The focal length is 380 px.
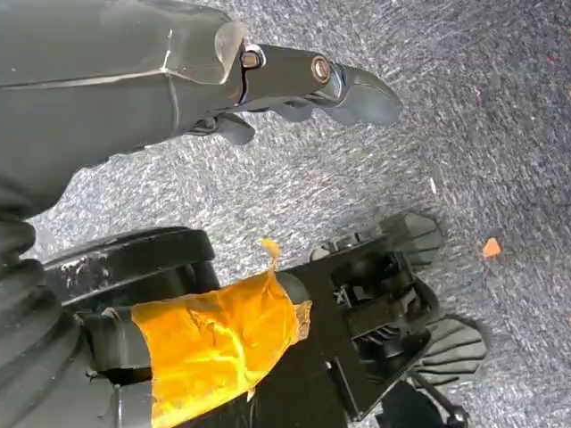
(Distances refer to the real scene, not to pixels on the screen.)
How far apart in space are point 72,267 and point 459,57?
1.853 ft

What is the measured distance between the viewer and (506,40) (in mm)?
509

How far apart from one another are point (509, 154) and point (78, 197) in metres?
0.89

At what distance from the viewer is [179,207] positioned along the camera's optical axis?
786mm

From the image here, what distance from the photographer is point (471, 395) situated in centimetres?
56.5

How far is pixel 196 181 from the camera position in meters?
0.76

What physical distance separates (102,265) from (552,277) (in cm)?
56.5

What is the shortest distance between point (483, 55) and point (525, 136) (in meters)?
0.13

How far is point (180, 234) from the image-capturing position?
0.18 meters

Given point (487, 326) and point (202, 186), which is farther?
point (202, 186)

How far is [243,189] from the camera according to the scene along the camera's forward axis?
0.72 m

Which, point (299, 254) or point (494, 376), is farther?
point (299, 254)

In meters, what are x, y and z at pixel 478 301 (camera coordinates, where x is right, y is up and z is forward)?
(0.286, -0.130, 0.550)

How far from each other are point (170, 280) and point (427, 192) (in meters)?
0.48

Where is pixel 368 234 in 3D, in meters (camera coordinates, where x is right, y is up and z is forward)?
(0.133, -0.034, 0.608)

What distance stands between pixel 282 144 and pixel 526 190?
38.7cm

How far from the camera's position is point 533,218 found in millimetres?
509

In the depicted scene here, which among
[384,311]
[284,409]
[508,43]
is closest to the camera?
[284,409]

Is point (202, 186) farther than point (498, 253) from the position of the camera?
Yes

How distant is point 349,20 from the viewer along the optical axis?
1.983 feet

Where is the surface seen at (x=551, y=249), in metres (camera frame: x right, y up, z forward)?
(0.365, -0.048, 0.502)

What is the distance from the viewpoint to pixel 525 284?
1.707ft

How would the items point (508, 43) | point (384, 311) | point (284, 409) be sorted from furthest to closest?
point (508, 43) > point (384, 311) > point (284, 409)
